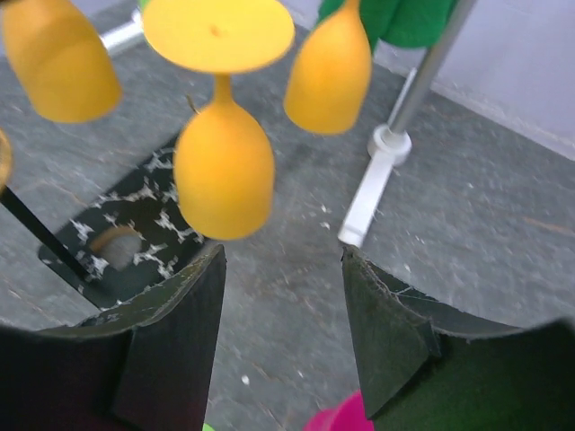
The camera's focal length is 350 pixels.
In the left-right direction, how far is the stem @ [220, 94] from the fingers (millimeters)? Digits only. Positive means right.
-39
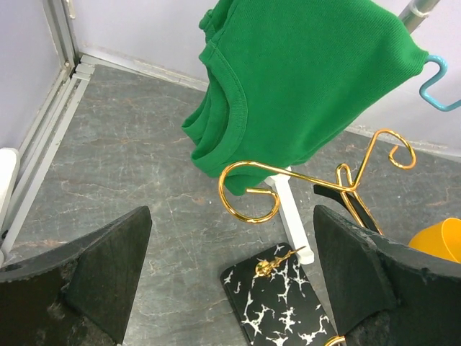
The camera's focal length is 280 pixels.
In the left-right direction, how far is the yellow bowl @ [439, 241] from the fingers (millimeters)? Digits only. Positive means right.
+318
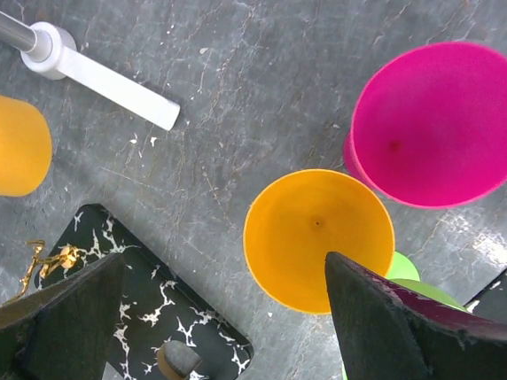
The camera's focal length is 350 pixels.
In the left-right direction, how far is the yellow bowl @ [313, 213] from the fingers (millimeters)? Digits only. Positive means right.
+70
